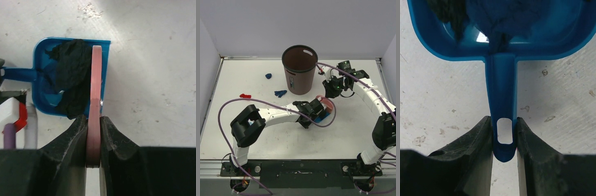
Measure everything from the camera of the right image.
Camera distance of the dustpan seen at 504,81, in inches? approx. 4.7 inches
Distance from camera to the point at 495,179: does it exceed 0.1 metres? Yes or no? yes
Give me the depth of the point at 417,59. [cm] approx. 15.8 centimetres
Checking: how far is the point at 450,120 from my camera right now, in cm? approx. 18.3 centimetres
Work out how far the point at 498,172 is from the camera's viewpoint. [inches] approx. 8.1 inches
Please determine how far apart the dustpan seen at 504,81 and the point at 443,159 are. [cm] approx. 7.0 centimetres
